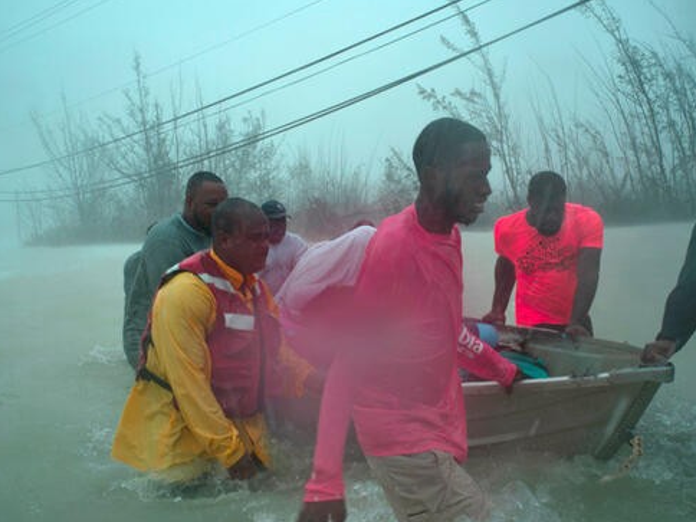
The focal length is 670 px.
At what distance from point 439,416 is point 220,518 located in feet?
6.19

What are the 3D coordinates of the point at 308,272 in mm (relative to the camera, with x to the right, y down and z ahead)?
(-179, 53, 3038)

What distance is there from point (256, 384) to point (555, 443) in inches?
72.1

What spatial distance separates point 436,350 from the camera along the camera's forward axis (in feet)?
7.17

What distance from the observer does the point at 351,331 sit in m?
2.12

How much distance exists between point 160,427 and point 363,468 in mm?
1383

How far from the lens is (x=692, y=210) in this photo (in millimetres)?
9046

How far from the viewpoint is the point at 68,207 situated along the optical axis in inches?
1336

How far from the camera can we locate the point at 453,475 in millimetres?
2260

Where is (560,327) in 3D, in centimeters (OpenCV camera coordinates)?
(158, 49, 491)

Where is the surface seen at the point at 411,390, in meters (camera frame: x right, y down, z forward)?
(0.21, 0.43, 2.20)

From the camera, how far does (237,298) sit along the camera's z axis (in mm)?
3425

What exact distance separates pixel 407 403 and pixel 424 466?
219 mm

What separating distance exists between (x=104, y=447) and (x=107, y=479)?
2.60 ft

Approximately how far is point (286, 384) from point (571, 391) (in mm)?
1605

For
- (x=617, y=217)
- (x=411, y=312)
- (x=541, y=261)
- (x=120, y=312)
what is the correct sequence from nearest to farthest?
(x=411, y=312)
(x=541, y=261)
(x=617, y=217)
(x=120, y=312)

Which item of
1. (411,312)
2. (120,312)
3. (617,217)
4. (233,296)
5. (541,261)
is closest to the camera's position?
(411,312)

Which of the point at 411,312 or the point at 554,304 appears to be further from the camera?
the point at 554,304

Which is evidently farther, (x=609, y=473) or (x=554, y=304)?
(x=554, y=304)

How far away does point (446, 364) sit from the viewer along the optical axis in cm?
224

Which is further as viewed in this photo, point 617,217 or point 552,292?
point 617,217

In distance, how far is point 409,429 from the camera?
2.20 m

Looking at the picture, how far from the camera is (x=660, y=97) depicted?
9.14 metres
